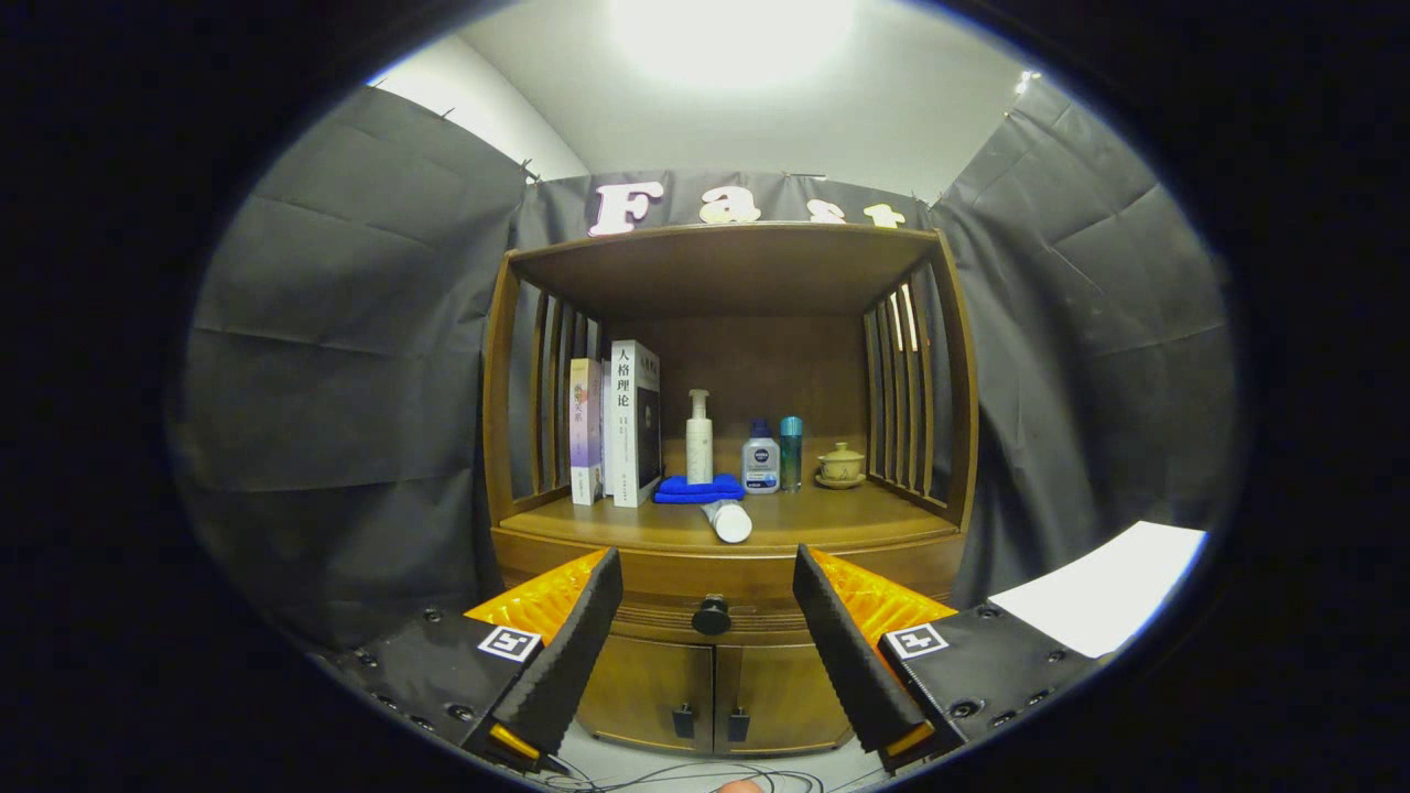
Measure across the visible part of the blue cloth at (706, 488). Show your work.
True size ≈ 13.3 cm
Edge pixels: (655, 491), (742, 487)
Size in the image = sqrt((742 - 655)^2 + (491 - 487)^2) = 87 px
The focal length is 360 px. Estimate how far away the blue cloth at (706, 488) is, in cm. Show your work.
Distance = focal length * true size / size in the image = 360 * 13.3 / 87 = 55.0 cm
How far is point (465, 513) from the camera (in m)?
0.753
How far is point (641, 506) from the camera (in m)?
0.501
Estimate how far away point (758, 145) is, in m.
1.971
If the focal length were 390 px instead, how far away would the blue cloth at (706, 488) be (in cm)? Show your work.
Distance = focal length * true size / size in the image = 390 * 13.3 / 87 = 59.6 cm
